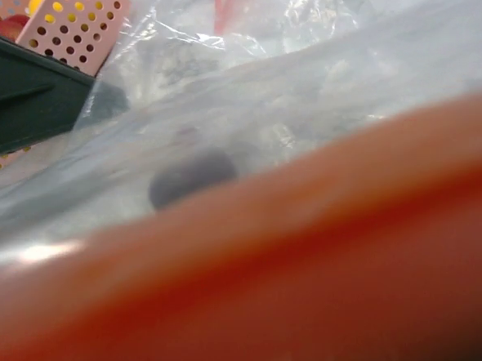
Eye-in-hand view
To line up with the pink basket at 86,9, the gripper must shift left.
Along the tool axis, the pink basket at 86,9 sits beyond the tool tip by 11.0 in.
